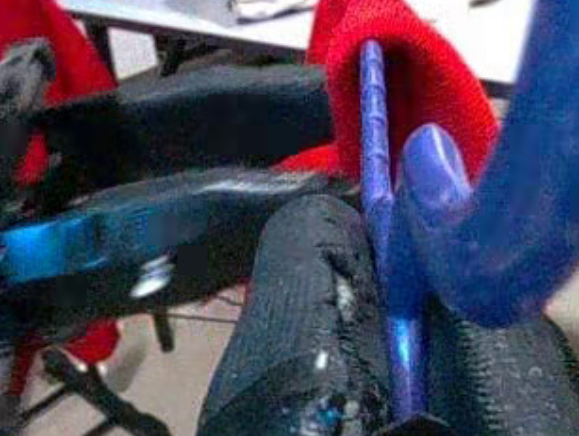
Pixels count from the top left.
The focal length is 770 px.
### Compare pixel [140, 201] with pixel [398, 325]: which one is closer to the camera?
pixel [398, 325]

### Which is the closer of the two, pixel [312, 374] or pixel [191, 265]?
pixel [312, 374]

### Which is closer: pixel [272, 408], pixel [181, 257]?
pixel [272, 408]

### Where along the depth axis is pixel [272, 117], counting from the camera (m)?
0.161 metres

